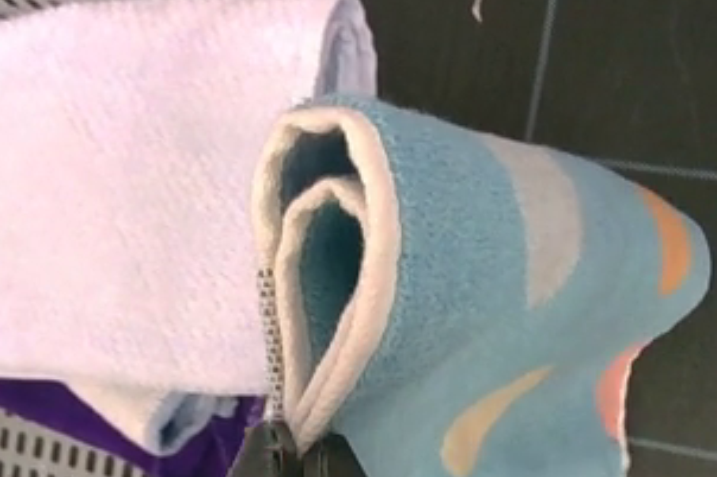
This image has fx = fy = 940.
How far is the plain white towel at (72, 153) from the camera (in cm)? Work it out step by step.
True size ~ 12.3 cm
Endpoints: (63, 8), (86, 375)
Size in pixels = sqrt((86 - 63)**2 + (375 - 8)**2) = 368 px
Distance = focal length * true size / size in pixels = 940 * 12.3 / 368 = 31.4 cm
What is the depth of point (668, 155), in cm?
36.6
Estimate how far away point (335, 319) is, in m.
0.135
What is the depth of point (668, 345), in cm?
36.6
